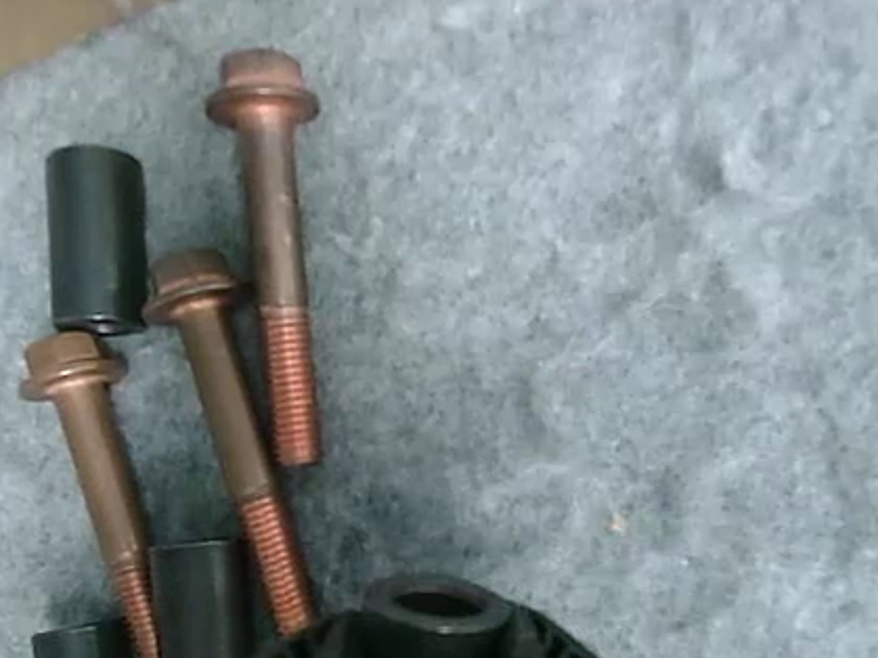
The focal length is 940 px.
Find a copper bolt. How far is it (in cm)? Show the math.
Pixel: (198, 288)
Endpoints: (172, 253), (301, 554)
Size in pixels = sqrt((301 - 172)**2 + (554 - 253)**2) = 327 px
True size ~ 6.0 cm
Depth = focal length * true size / size in pixels = 940 * 6.0 / 327 = 17.2 cm
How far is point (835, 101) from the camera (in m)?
0.15
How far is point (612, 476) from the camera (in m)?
0.16
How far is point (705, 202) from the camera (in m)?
0.15
